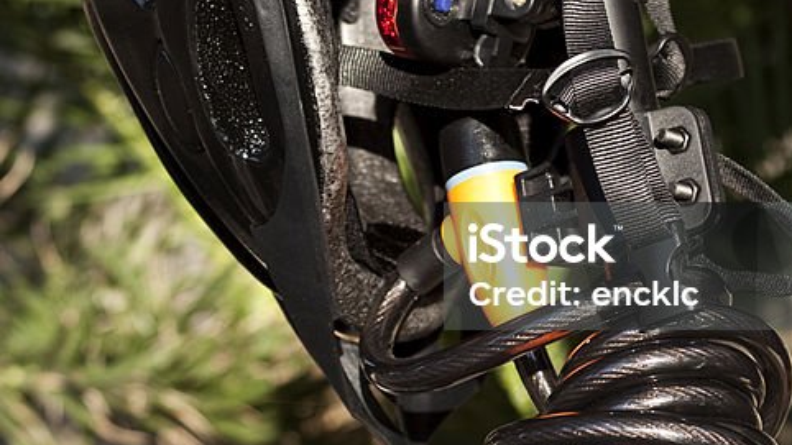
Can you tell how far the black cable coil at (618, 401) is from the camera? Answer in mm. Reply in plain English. Maybe 790 mm.
